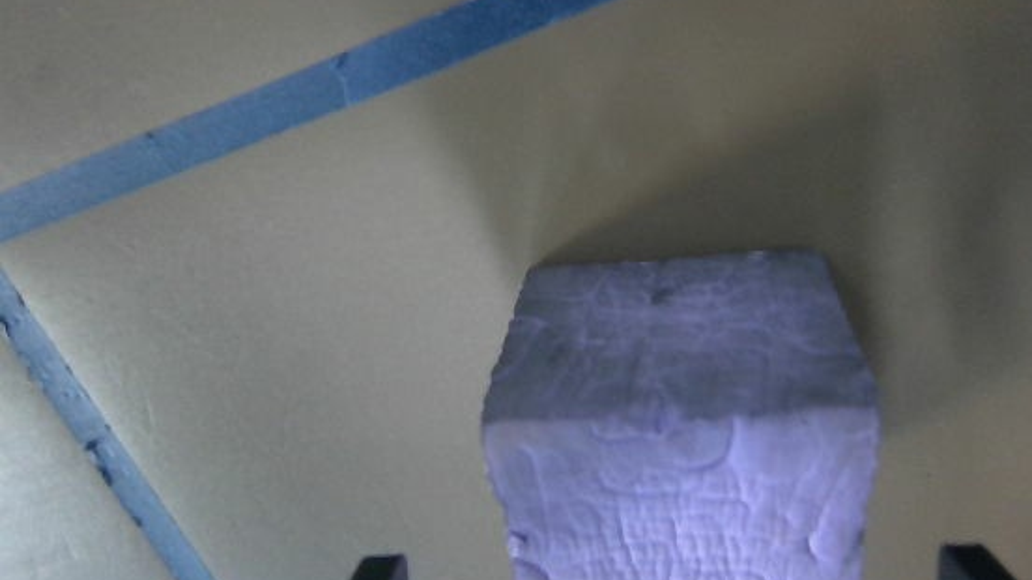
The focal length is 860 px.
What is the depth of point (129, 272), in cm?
19.1
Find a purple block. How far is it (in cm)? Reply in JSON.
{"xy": [683, 472], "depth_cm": 13.4}
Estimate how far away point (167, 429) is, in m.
0.207
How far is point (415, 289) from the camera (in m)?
0.188
